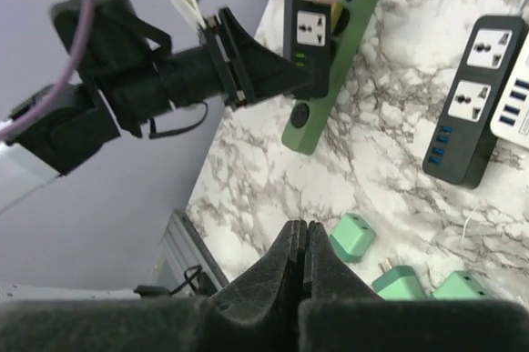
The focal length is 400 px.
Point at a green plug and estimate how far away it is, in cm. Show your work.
Location: (398, 286)
Endpoints: (372, 282), (420, 282)
Size in the image = 420 - 372 = 48 px
Actual size ≈ 4.9 cm
Depth = focal length * actual size / size in the image = 400 * 4.9 / 48 = 40.8 cm
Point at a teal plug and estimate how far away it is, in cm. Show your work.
Location: (352, 236)
Endpoints: (335, 227), (366, 249)
Size in the image = sqrt((366 - 335)^2 + (249 - 227)^2) = 38 px
Actual size ≈ 4.4 cm
Depth = focal length * actual size / size in the image = 400 * 4.4 / 38 = 46.3 cm
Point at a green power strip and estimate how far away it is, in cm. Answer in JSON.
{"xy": [310, 114], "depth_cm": 53.7}
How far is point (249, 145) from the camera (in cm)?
68.3
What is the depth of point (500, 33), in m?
0.352
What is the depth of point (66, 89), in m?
0.378
